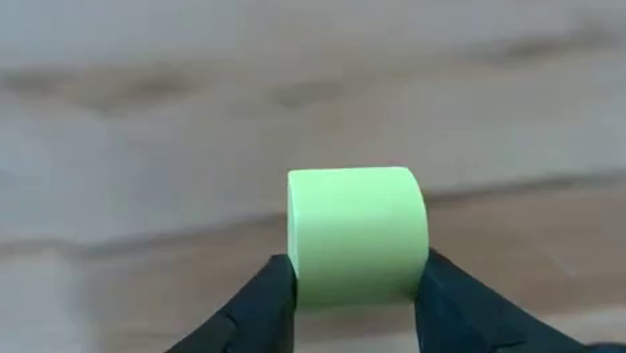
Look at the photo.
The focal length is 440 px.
[request] Of pixel <404, 116> and the yellow-green block at pixel <356, 235>, which one is farther from the camera?
A. the yellow-green block at pixel <356, 235> B. pixel <404, 116>
[reply] B
[request] In this photo, does pixel <544, 181> lie less than 7 cm from the point the shot was taken from?
A. Yes B. No
[reply] B
[request] How far back from the lens is pixel <18, 264>?
A. 8.3 cm B. 12.2 cm C. 5.7 cm
[reply] B
[request] camera to pixel <154, 0> distance pls
A. 6.7 cm B. 11.1 cm C. 18.6 cm D. 4.0 cm
[reply] B
